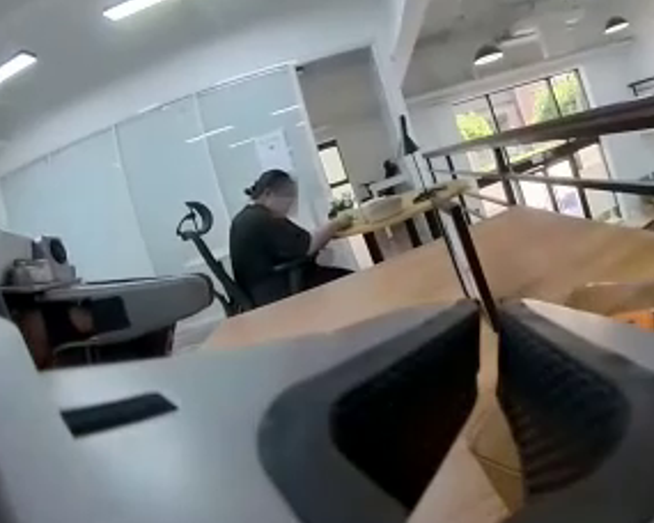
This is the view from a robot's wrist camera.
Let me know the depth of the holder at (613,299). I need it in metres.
0.27 m.

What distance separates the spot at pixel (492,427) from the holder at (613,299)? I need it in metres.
0.18 m.

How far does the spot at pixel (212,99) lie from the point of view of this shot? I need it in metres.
3.80 m.

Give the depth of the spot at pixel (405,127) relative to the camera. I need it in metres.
1.98 m.

